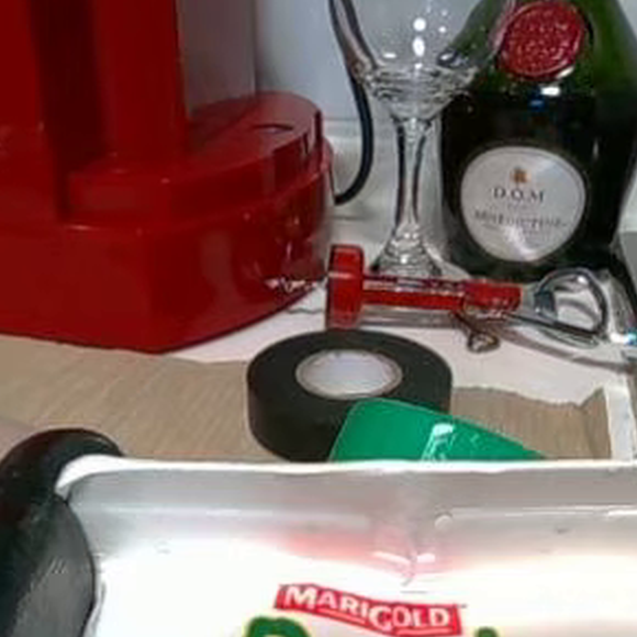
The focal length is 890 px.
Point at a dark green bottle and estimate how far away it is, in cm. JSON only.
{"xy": [543, 139], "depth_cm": 38.2}
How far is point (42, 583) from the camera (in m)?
0.074
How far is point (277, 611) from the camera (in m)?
0.080
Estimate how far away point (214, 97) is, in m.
0.409
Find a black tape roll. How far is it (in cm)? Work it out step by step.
Location: (308, 381)
Endpoints: (248, 422), (428, 352)
Apparent span = √((428 - 248)² + (422 - 352)²) = 193 px
Physical span ≈ 7.3 cm
Depth = focal length · physical span / apparent span = 890 · 7.3 / 193 = 33.7 cm
